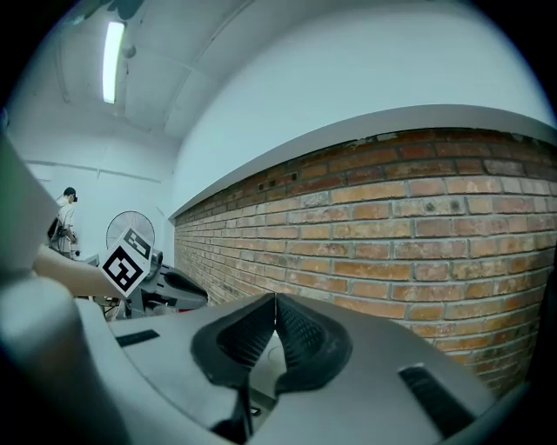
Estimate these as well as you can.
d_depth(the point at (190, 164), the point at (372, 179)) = 81 cm
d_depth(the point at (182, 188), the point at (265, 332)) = 116 cm
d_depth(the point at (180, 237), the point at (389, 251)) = 132 cm
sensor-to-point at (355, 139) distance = 33 cm
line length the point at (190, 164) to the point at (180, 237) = 105 cm
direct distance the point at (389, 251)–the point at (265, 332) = 38 cm
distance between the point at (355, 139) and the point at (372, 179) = 14 cm
